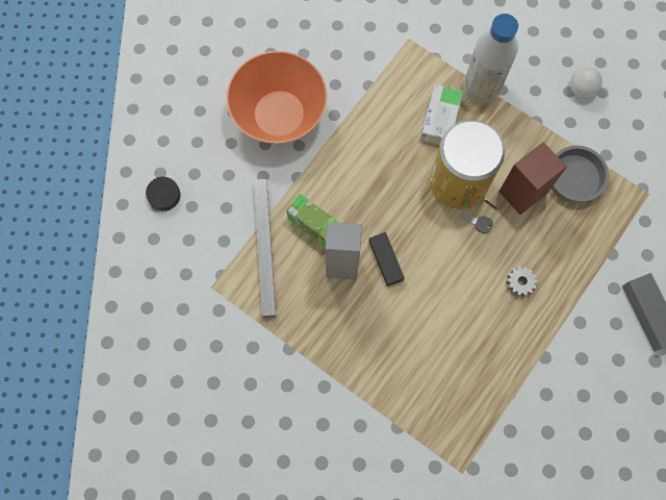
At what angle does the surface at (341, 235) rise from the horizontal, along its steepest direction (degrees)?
0°.
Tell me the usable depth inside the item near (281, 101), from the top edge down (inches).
2 inches.
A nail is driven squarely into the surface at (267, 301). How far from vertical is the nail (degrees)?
1°.
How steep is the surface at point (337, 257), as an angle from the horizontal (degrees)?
90°.
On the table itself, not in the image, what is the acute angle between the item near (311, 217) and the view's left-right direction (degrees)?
38°.
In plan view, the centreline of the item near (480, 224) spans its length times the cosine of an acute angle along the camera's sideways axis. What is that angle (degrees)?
25°.
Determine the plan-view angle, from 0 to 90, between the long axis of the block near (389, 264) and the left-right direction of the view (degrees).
69°.
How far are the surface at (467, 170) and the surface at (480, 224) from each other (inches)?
5 inches.
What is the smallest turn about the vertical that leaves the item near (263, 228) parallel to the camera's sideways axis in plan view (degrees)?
85°.
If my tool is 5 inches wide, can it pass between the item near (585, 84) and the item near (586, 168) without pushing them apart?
No.
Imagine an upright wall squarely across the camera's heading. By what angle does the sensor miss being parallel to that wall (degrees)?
74°.
